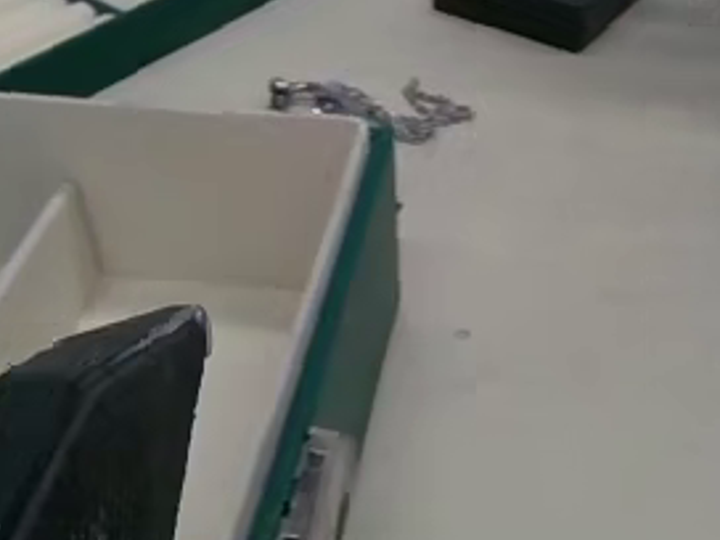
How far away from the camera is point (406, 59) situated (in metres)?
0.393

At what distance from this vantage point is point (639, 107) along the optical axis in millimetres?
359

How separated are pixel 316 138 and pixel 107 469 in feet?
0.568

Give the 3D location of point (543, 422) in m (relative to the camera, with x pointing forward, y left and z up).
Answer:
(0.260, -0.046, -0.038)

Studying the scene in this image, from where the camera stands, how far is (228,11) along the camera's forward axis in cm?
41.3

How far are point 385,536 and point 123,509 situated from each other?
0.165 m

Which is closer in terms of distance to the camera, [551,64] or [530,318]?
[530,318]

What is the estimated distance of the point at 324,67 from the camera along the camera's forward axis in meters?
0.390

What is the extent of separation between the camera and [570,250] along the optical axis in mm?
306

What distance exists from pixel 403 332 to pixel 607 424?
61mm

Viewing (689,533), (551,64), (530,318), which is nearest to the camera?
(689,533)

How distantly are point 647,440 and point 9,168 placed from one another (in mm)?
170

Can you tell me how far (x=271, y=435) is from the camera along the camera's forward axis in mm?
184

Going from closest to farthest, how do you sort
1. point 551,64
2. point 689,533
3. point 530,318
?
point 689,533 < point 530,318 < point 551,64

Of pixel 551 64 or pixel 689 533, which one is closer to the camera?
pixel 689 533

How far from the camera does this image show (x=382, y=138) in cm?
25.0

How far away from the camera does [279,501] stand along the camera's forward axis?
0.175 meters

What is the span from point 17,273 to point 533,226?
147 millimetres

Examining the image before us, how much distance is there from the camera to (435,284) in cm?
29.9

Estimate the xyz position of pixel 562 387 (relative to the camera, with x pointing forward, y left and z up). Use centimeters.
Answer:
(26.8, -5.2, -3.0)

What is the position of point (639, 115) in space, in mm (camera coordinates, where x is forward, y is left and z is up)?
(356, -97, 54)

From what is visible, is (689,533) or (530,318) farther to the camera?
(530,318)

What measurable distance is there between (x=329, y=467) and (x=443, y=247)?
0.440 feet
